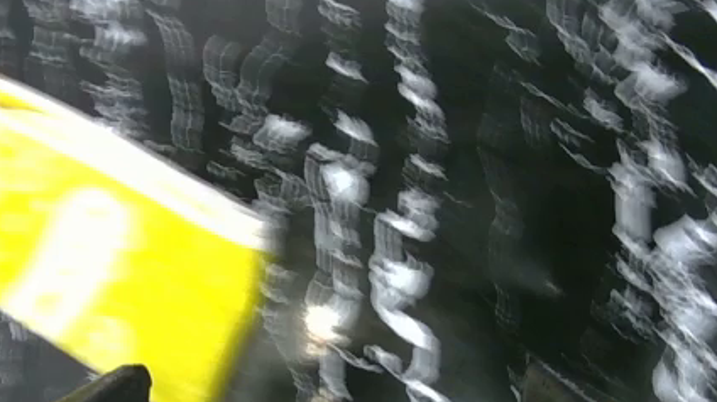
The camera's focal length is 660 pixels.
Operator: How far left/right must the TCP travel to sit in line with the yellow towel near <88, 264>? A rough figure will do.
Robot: Left: 6 inches
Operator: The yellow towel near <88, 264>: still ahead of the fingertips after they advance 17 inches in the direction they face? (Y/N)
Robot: N
